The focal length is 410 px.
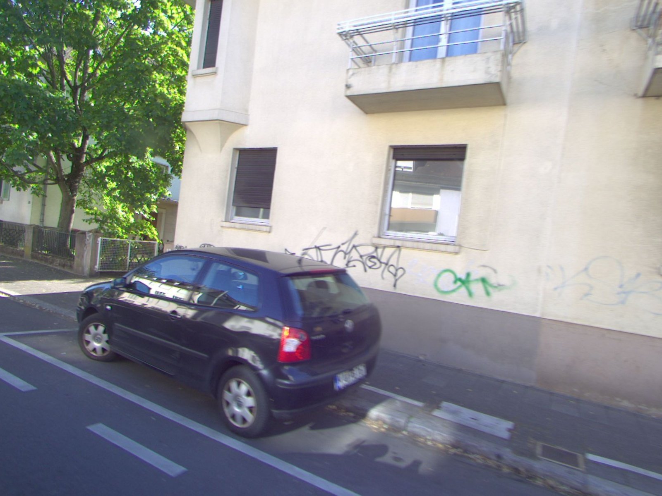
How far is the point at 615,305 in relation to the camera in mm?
5311

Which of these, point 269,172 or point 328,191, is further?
point 269,172

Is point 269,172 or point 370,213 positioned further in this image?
point 269,172

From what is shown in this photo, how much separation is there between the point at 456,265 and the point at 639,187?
245 cm

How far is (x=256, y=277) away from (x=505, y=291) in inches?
158

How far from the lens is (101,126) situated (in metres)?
8.80

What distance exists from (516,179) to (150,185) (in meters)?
8.34

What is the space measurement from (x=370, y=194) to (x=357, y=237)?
2.42ft

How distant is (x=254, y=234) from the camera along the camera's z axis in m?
8.30

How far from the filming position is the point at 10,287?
885cm

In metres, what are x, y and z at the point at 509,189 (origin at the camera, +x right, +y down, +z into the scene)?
(2.59, -0.83, 6.01)

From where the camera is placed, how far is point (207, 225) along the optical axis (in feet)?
29.4

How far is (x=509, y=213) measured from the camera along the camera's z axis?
599 centimetres

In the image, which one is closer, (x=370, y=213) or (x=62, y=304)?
(x=370, y=213)

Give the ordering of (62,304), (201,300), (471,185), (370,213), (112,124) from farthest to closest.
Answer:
(112,124)
(62,304)
(370,213)
(471,185)
(201,300)

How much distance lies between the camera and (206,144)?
9.04 m

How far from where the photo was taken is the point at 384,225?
7.08 metres

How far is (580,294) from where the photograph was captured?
552 centimetres

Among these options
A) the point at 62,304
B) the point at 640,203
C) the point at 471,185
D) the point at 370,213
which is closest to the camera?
the point at 640,203

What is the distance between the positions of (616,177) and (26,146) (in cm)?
1016

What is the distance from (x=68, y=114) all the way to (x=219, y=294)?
7.73m

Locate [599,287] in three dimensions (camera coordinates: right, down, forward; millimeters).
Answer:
(3535, 502, 5417)

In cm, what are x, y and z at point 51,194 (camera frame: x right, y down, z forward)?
(-1191, -218, 1732)
